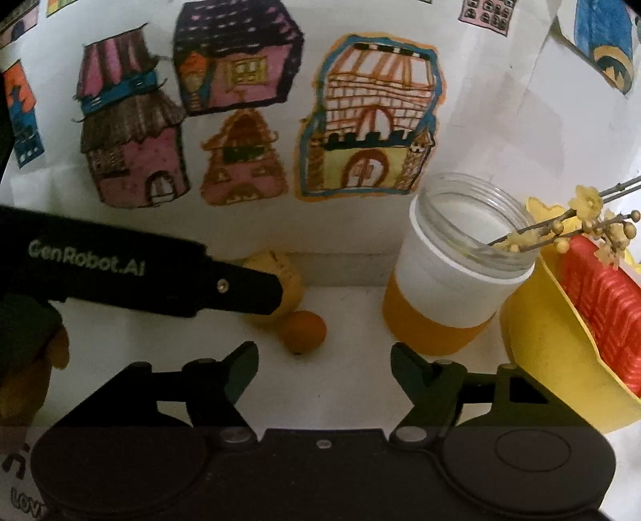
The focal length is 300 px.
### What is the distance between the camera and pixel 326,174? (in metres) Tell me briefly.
The z-distance from the camera to pixel 326,174 is 0.168m.

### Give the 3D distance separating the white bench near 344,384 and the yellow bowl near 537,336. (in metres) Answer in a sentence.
Taking depth into account, the white bench near 344,384 and the yellow bowl near 537,336 are 0.135m apart.

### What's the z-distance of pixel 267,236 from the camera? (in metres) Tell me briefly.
The distance from the camera to pixel 267,236 is 0.195m.

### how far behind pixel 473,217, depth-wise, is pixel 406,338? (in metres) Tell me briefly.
The depth of pixel 406,338 exceeds that of pixel 473,217 by 0.045m.

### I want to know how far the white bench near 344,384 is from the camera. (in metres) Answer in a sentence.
Along the camera's viewing axis, the white bench near 344,384 is 0.188m out.

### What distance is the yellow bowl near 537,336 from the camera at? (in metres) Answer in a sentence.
The camera is separated from the yellow bowl near 537,336 by 0.159m.

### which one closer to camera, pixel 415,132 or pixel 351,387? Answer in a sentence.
Between pixel 415,132 and pixel 351,387, the lens is nearest to pixel 415,132.

